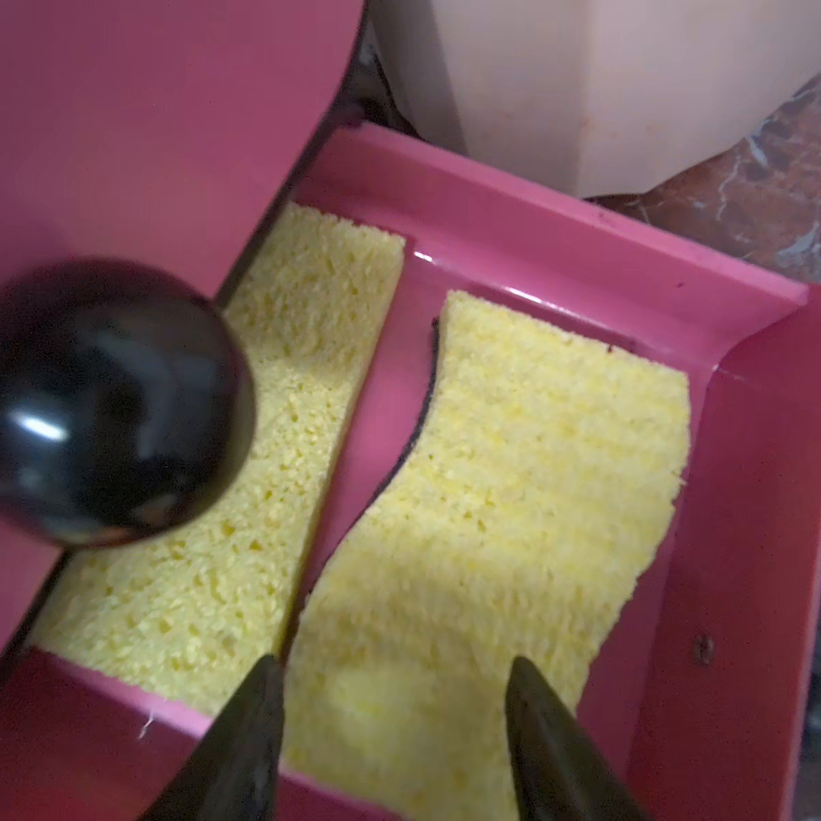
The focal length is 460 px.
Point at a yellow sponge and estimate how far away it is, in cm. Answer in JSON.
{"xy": [497, 554], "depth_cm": 10.4}
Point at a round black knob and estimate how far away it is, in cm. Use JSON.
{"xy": [96, 403], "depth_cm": 4.3}
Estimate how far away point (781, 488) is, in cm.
10.4
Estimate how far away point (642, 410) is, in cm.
11.1
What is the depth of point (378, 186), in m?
0.129
